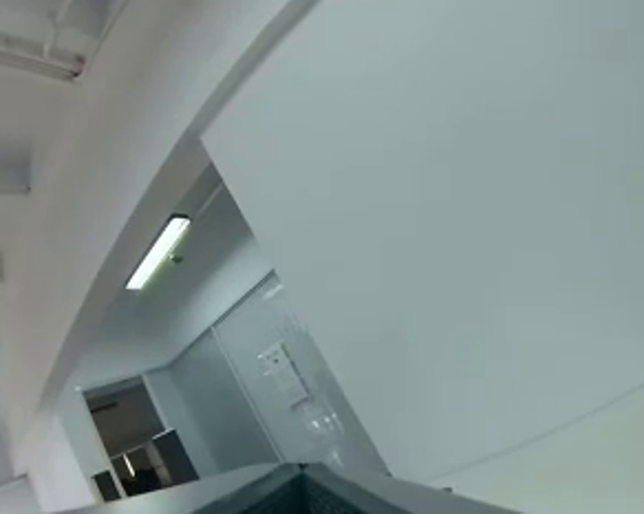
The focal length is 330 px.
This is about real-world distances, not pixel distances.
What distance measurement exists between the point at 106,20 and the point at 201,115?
1.265m

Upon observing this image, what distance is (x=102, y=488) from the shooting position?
84.26 inches

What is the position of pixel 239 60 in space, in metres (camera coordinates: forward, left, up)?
(1.085, 0.278, 0.694)

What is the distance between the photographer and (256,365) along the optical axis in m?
3.856

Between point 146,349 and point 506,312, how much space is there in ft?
16.268

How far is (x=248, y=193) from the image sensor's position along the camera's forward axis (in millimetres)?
1120

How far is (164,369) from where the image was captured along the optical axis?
15.236 feet

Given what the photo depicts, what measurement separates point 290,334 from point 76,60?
122.56 inches

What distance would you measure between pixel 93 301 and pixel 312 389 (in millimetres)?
2468

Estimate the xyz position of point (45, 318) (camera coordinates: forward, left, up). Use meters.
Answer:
(2.133, 2.197, -0.434)

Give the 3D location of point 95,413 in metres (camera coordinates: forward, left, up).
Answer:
(3.853, 3.251, -2.183)

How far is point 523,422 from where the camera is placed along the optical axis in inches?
27.16

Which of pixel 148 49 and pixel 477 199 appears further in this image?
pixel 148 49

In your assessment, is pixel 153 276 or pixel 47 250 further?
pixel 153 276

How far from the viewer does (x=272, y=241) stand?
1.066m

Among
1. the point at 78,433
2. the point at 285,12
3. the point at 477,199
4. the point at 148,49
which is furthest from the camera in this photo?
the point at 78,433

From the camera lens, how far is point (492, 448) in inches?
28.23

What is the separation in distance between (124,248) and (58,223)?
33.30 inches

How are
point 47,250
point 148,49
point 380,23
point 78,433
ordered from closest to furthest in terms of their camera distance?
1. point 380,23
2. point 148,49
3. point 47,250
4. point 78,433

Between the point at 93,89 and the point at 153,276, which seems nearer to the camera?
the point at 93,89

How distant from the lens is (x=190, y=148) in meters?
1.304

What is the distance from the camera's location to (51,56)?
153.7cm

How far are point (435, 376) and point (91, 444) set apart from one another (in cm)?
433.6
